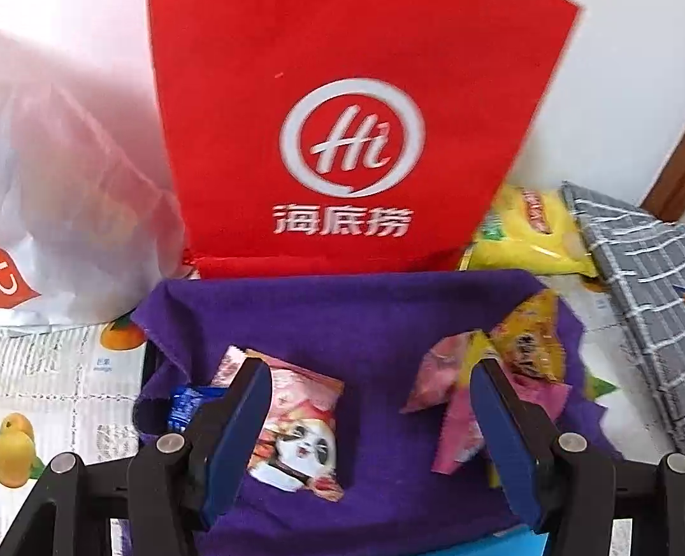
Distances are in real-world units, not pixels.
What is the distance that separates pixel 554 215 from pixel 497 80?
24.8 cm

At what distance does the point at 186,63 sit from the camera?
16.6 cm

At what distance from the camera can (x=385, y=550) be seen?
0.19m

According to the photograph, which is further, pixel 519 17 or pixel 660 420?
pixel 660 420

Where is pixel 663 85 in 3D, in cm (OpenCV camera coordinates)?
(42.2, -25.6, 34.1)

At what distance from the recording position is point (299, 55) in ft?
0.57

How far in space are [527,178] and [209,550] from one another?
49.5 centimetres

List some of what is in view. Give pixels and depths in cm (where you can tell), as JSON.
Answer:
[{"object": "purple cloth", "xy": [352, 320], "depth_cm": 32.0}, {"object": "yellow chip bag", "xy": [531, 237], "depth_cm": 36.0}, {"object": "pink panda packet", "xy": [299, 440], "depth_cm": 20.7}, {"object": "dark blue packet", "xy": [184, 402], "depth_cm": 23.5}, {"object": "red paper bag", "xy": [352, 116], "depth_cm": 20.8}, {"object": "grey checked bag", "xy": [658, 300]}]

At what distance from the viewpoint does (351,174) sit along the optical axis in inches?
9.49

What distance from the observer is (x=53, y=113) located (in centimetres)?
18.2

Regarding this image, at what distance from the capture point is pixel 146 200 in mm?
278

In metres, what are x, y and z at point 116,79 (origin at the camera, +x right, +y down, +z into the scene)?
(-0.194, -0.163, 0.259)

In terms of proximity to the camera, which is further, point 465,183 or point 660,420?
point 660,420

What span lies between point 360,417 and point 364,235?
0.13 metres

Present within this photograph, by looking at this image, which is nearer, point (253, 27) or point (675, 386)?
point (253, 27)

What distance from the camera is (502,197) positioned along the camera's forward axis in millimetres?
374

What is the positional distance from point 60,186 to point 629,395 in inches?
19.61

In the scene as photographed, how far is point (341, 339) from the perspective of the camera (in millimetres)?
310
